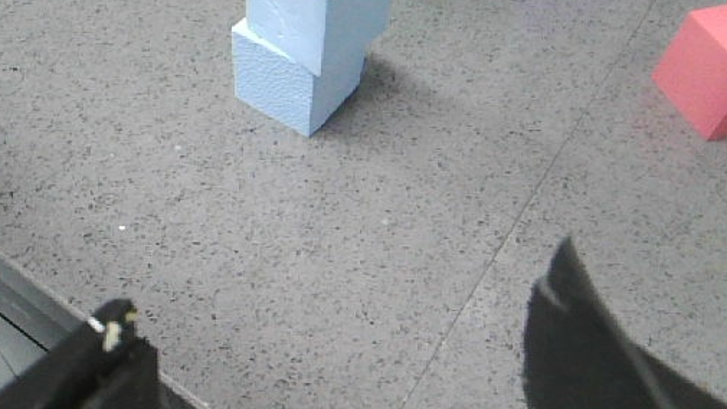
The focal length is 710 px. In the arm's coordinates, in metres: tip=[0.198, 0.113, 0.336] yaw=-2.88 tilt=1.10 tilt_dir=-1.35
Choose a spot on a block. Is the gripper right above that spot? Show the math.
Block: pixel (720, 72)
Spot straight below the gripper: below the image
Gap right in the image ~ 0.258 m
Gap up in the image ~ 0.279 m
Image right, in the arm's axes = (cos(yaw), sin(yaw)) = (cos(-2.88), sin(-2.88)) = (-0.966, -0.259)
Image up, in the arm's axes = (-sin(yaw), cos(yaw)) = (0.259, -0.966)
Move = gap right * image right + gap up * image up = 0.258 * (-0.966, -0.259) + 0.279 * (0.259, -0.966) = (-0.177, -0.336) m
Goal = tip + move = (0.198, 0.113) + (-0.177, -0.336) = (0.021, -0.223) m
Length of the move = sqrt((-0.177)**2 + (-0.336)**2) = 0.380 m
Lined up (within 0.02 m)? 0.380 >= 0.02, so no
